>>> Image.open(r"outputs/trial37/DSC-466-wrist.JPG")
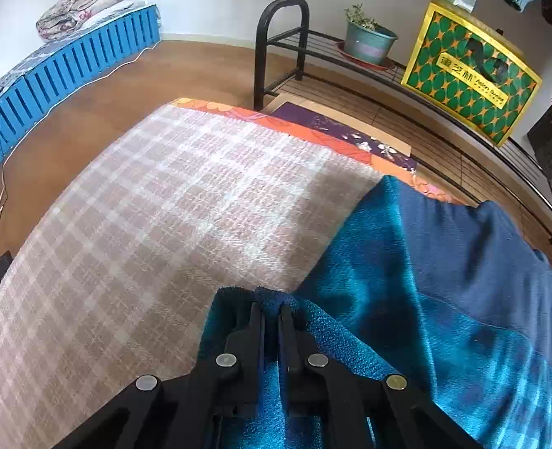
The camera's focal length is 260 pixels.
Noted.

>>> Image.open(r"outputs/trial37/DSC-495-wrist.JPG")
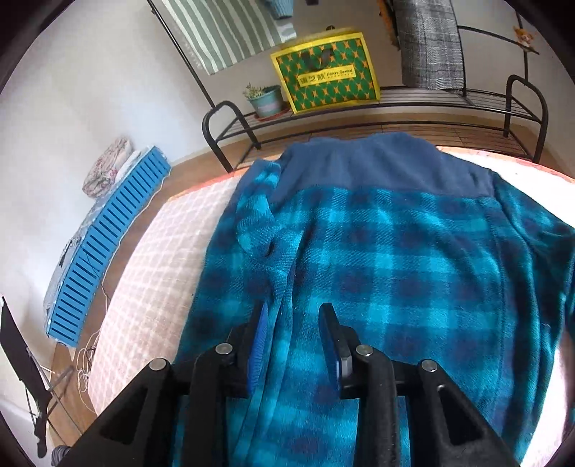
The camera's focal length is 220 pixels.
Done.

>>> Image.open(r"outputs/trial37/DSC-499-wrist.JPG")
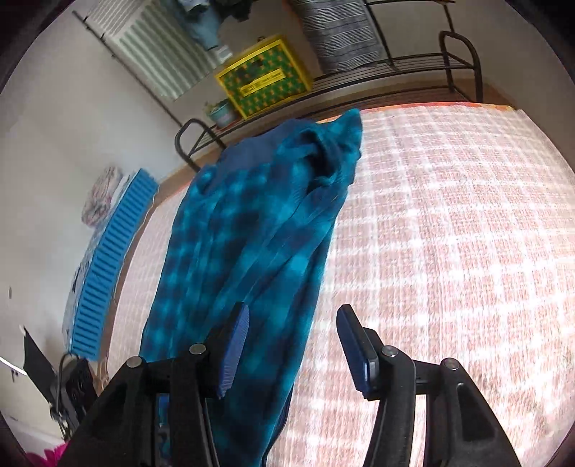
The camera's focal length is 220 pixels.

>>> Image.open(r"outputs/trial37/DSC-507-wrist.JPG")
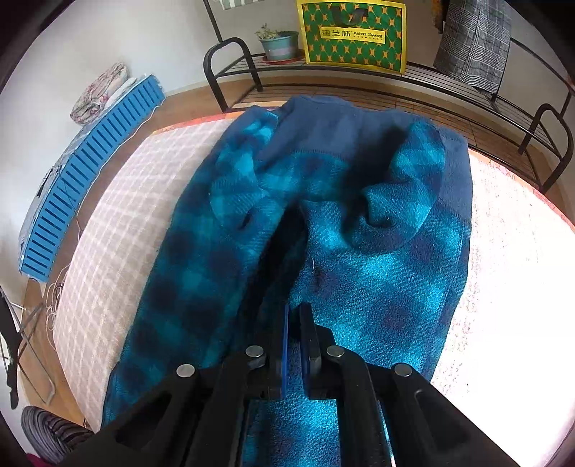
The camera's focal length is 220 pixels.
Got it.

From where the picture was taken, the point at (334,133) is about 9.0 in away.
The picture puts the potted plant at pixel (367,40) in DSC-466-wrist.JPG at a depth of 21.3 in.
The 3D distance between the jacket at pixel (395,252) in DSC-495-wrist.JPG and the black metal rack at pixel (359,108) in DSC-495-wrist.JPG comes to 27.2 in.
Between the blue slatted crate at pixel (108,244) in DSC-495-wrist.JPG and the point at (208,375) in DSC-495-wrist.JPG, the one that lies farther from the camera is the blue slatted crate at pixel (108,244) in DSC-495-wrist.JPG.
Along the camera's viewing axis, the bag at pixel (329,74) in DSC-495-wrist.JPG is 22.1 in out.
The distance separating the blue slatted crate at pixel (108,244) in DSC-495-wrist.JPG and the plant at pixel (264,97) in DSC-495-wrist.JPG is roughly 60.4 in.
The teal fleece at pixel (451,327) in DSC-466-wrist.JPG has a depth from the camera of 6.2 in.
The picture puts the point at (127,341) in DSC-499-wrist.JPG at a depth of 15.3 in.
